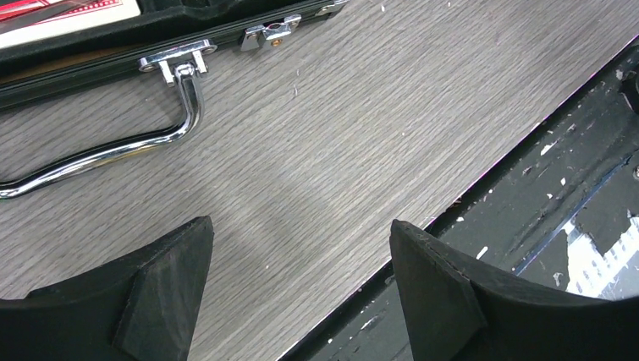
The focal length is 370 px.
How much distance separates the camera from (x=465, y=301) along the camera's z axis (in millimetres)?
79

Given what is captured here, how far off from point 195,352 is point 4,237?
107 mm

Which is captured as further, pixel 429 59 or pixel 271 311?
pixel 429 59

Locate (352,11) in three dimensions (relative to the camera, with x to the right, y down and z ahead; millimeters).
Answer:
(20, -101, 218)

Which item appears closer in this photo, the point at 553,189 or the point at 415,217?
the point at 415,217

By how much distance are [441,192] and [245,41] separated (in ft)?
0.499

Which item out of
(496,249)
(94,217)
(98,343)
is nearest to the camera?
(98,343)

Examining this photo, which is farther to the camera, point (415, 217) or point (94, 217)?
point (415, 217)

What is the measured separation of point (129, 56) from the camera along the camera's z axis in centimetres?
14.8

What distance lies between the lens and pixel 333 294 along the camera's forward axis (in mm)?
217

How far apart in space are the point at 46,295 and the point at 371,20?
0.213m

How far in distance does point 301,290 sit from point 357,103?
115 mm

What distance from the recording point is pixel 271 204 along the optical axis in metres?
0.203

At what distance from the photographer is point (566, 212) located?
0.275m

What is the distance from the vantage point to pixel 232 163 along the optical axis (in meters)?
0.196

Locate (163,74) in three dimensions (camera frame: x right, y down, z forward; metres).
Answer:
(-0.067, -0.046, 0.155)

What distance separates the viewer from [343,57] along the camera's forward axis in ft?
0.712

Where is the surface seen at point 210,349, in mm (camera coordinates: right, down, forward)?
(-59, 91, 193)

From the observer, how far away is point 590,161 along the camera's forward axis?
0.283 m

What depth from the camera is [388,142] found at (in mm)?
227

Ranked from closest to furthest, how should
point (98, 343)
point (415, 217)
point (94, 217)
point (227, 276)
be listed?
point (98, 343), point (94, 217), point (227, 276), point (415, 217)

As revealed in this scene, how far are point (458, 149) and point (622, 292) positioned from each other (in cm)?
19.0

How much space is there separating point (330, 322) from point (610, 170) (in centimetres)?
24.9
